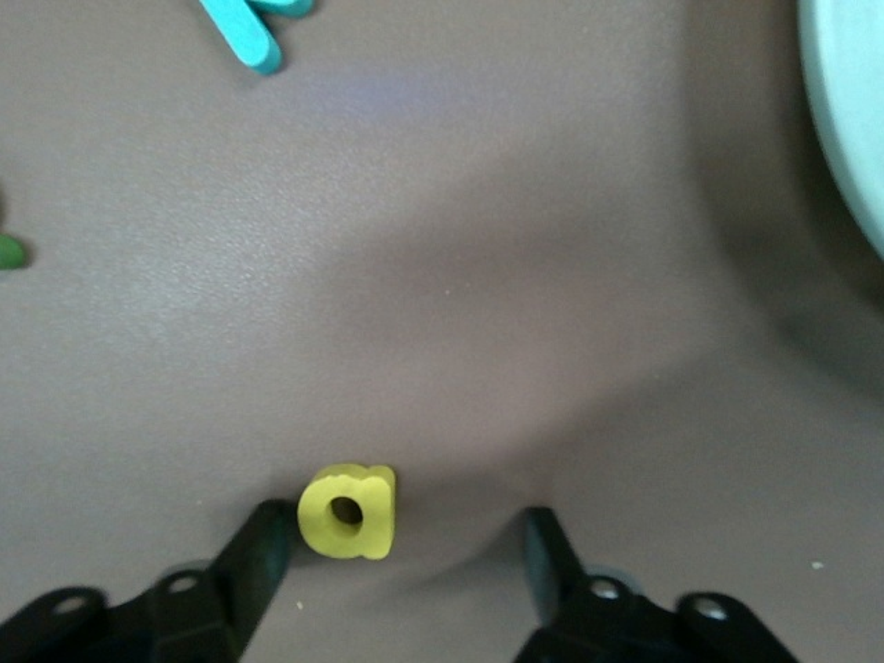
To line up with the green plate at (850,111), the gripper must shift right.
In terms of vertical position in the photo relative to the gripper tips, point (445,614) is further down.
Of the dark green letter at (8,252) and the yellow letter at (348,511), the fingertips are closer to the yellow letter.
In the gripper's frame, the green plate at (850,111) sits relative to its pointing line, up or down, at 11 centimeters up.
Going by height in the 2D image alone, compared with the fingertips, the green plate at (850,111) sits higher.
